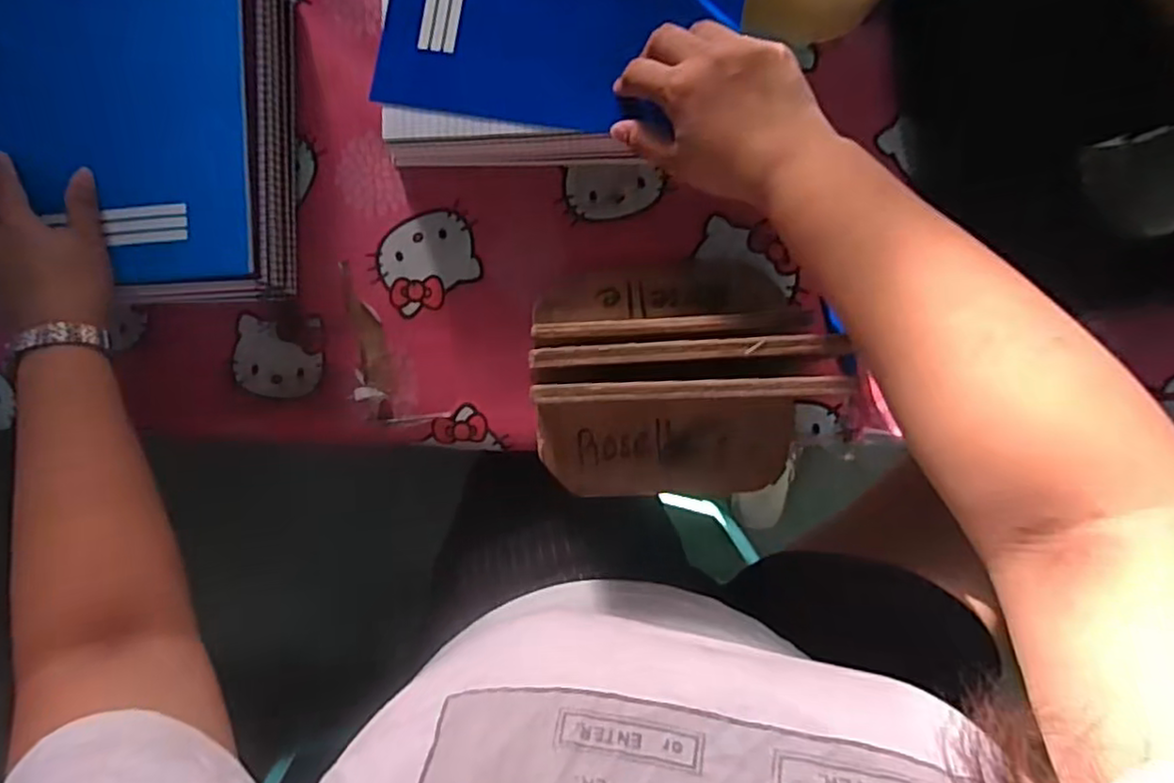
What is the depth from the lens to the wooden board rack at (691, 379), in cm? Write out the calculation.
Edges: (529, 389), (855, 389)
Real span across the line of sight ≈ 21.8 cm
Apparent span = 855 − 529 = 326 px
Focal length ≈ 660 px
Distance from the camera = focal length × real span ÷ apparent span = 660 × 21.8 ÷ 326 = 44.1 cm
